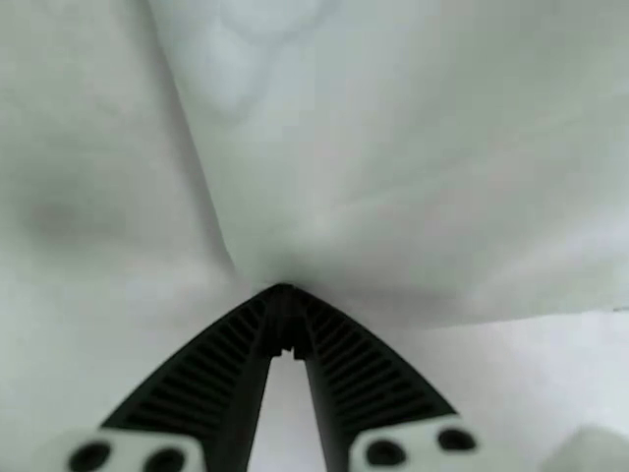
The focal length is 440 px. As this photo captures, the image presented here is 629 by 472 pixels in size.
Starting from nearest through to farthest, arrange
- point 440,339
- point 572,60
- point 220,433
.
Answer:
1. point 220,433
2. point 572,60
3. point 440,339

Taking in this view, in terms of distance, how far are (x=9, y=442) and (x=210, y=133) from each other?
0.488ft

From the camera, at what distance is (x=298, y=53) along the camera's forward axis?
11.3 cm

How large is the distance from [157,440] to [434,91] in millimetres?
101

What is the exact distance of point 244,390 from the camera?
92 millimetres

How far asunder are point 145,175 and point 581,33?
0.395 feet

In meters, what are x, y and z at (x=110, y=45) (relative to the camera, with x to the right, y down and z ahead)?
(-0.051, -0.047, 0.111)

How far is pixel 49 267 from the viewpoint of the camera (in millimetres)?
138

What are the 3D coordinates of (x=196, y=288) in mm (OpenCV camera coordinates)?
(-38, 17, 142)

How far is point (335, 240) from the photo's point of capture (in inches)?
5.31

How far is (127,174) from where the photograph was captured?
126mm

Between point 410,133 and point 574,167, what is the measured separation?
4.8 cm

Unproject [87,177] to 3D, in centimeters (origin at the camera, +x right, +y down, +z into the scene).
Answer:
(-6.4, -1.6, 12.6)

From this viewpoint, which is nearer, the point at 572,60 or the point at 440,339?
the point at 572,60

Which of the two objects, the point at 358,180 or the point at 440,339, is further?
the point at 440,339

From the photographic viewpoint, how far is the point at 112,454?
7.2 cm

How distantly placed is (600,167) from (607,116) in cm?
1.4

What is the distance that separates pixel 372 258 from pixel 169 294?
66mm

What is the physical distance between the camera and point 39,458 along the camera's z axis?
0.07 meters

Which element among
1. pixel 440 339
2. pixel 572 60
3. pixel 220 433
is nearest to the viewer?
pixel 220 433

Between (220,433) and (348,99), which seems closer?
(220,433)

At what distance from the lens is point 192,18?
0.11 m

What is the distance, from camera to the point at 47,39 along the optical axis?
0.11 metres
